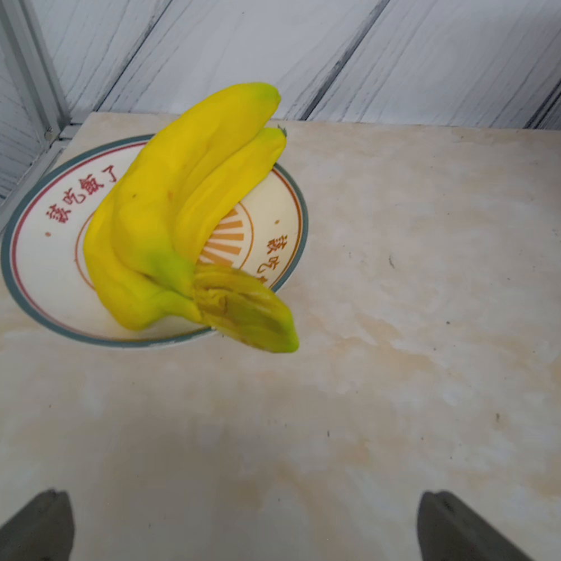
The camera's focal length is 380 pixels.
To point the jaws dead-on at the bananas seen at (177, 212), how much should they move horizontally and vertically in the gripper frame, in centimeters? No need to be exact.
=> 3 cm to the left, 3 cm up
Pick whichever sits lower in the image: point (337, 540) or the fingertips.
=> point (337, 540)
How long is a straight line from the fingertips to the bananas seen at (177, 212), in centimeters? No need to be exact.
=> 15 cm
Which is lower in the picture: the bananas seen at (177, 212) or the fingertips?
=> the fingertips
